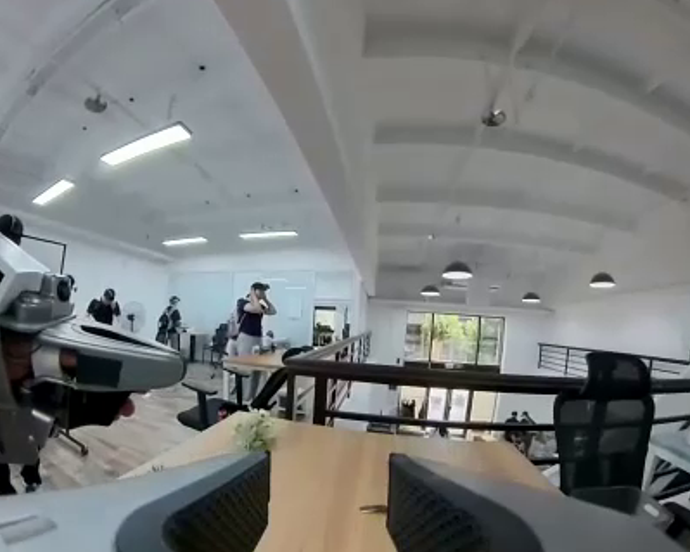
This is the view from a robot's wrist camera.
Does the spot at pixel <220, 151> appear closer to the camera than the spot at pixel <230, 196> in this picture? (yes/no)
Yes
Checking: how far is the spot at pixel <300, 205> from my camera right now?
5.55 meters
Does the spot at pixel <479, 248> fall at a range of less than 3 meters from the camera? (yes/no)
No
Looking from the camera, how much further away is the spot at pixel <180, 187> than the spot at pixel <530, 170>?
0.84 meters
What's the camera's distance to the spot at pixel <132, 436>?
1.78 meters
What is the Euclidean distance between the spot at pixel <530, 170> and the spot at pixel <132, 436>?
6.32 meters
